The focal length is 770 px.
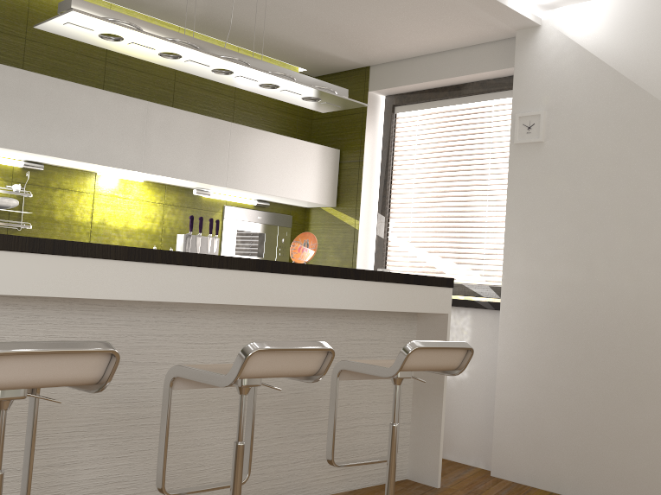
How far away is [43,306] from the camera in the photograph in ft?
8.97

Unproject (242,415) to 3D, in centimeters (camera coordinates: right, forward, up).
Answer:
(-30, 262, -57)

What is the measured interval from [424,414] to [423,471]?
307 millimetres

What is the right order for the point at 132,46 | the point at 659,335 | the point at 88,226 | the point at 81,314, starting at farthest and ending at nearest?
the point at 88,226 > the point at 659,335 > the point at 132,46 > the point at 81,314

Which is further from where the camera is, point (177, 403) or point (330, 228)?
point (330, 228)

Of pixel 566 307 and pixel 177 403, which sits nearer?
pixel 177 403

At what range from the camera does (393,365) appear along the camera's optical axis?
300 centimetres

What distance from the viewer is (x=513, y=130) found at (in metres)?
4.67

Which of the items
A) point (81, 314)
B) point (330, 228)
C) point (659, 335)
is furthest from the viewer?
point (330, 228)

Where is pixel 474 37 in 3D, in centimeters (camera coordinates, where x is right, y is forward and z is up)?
(90, 487, 132)

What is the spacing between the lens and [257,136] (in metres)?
5.15

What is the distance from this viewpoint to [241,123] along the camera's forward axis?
5.48 meters

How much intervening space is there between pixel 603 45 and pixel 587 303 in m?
1.43

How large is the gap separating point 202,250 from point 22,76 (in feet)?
5.37

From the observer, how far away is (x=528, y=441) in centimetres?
444

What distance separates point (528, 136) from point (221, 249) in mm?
2177

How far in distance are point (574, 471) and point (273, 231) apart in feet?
8.66

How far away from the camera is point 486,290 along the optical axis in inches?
197

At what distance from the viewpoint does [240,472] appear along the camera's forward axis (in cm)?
260

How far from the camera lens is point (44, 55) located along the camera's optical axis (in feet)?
14.4

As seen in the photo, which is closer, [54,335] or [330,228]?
[54,335]

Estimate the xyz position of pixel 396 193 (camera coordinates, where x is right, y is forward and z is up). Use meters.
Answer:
(0.48, 5.63, 0.40)

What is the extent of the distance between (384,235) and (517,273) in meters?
1.29
